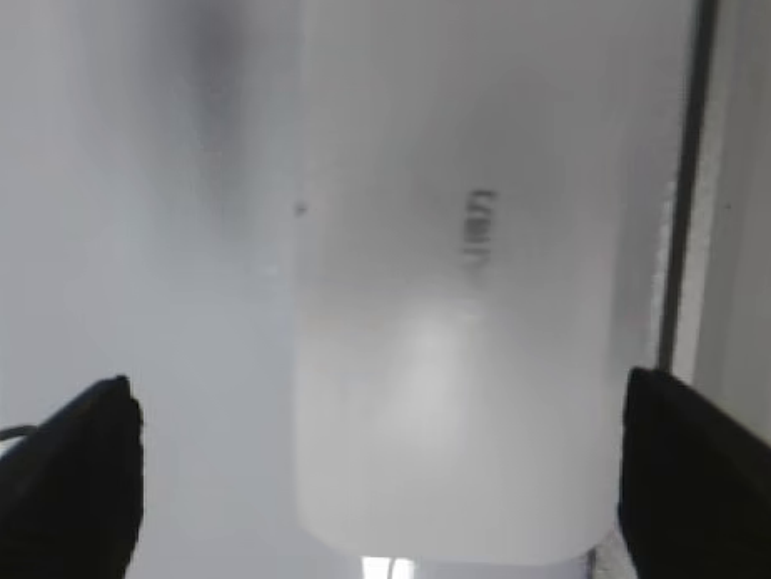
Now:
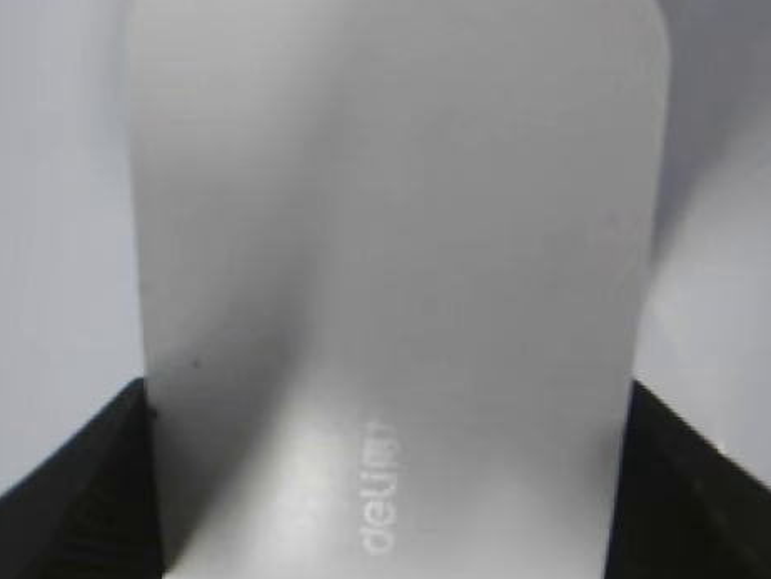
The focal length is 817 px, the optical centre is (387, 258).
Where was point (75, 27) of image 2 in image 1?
out of view
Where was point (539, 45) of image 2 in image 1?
out of view
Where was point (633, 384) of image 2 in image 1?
on the gripper
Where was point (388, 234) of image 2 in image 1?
out of view
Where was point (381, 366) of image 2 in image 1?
out of view
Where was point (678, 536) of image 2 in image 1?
on the gripper
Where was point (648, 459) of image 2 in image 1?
on the gripper
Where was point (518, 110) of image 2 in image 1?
out of view
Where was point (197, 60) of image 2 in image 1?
out of view
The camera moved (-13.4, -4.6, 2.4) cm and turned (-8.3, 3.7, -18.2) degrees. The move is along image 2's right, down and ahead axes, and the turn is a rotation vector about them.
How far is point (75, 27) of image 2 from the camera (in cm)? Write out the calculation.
In image 1: out of view, so can't triangulate
Depth by eye ≈ 15.5 cm
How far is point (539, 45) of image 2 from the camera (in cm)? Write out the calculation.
In image 1: out of view, so can't triangulate
Depth by eye ≈ 9.3 cm
